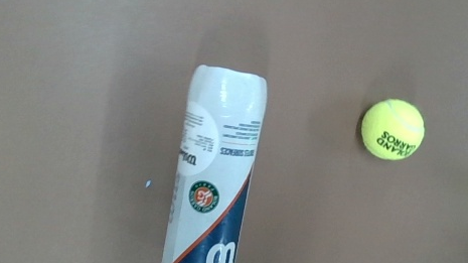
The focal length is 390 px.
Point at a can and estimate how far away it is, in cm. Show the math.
Position in the image: (227, 99)
Opposite edges: (177, 174), (249, 186)
Size in pixels = √((249 - 177)² + (186 - 174)²) = 73 px
True size ≈ 6.9 cm
Distance from the camera = focal length · true size / size in pixels = 390 · 6.9 / 73 = 36.9 cm
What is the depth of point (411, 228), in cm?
52.3
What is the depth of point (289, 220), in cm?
46.8
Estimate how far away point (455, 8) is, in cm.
46.7
